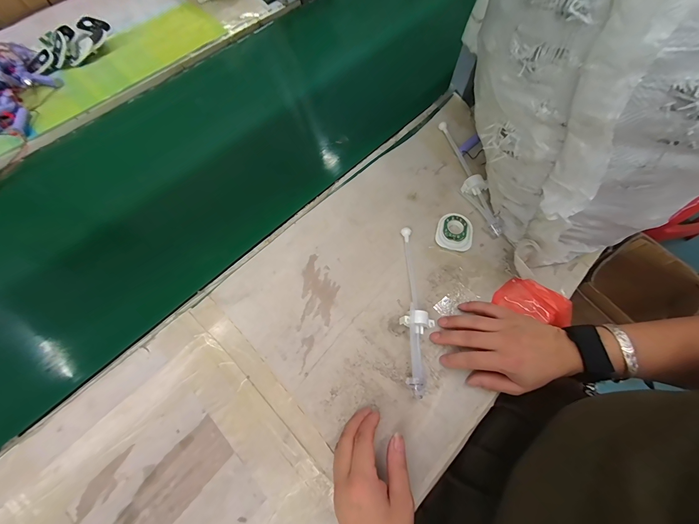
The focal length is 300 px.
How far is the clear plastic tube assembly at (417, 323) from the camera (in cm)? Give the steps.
Edges: (410, 229), (410, 387)
Real size ≈ 19.6 cm
Apparent size = 387 − 229 = 158 px
Distance = focal length × real size ÷ apparent size = 300 × 19.6 ÷ 158 = 37.2 cm
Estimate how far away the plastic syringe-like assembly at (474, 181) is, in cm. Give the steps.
Edges: (440, 122), (498, 236)
Real size ≈ 19.0 cm
Apparent size = √((498 − 440)² + (236 − 122)²) = 128 px
Distance = focal length × real size ÷ apparent size = 300 × 19.0 ÷ 128 = 44.5 cm
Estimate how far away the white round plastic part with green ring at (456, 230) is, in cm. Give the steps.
Edges: (454, 213), (454, 251)
Real size ≈ 5.4 cm
Apparent size = 251 − 213 = 38 px
Distance = focal length × real size ÷ apparent size = 300 × 5.4 ÷ 38 = 42.6 cm
